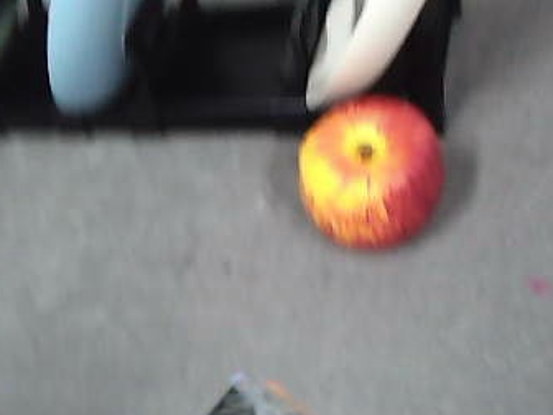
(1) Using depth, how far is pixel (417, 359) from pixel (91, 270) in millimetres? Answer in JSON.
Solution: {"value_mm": 193}
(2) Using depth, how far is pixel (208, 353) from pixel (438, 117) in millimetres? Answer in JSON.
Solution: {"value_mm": 183}
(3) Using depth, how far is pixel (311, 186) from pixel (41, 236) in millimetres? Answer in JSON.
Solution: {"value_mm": 189}
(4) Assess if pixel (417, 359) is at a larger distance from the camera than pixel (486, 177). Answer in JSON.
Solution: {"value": false}
